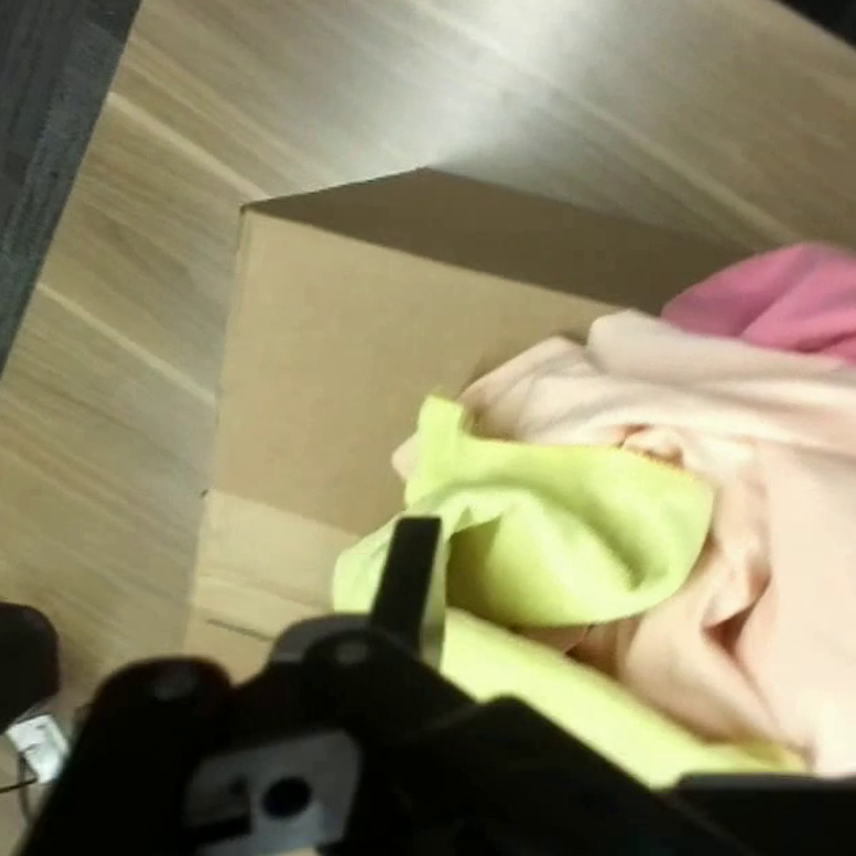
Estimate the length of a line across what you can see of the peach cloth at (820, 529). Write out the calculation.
Actual size ~ 14.7 cm
Endpoints: (804, 756), (833, 358)
Apparent size = sqrt((833 - 804)**2 + (756 - 358)**2) = 399 px
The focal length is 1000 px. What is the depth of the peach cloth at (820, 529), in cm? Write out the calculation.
Depth = focal length * actual size / apparent size = 1000 * 14.7 / 399 = 36.8 cm
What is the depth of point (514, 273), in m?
0.432
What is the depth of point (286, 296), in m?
0.444
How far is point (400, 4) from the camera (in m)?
0.652
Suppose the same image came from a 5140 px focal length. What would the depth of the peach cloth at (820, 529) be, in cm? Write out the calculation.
Depth = focal length * actual size / apparent size = 5140 * 14.7 / 399 = 189.4 cm
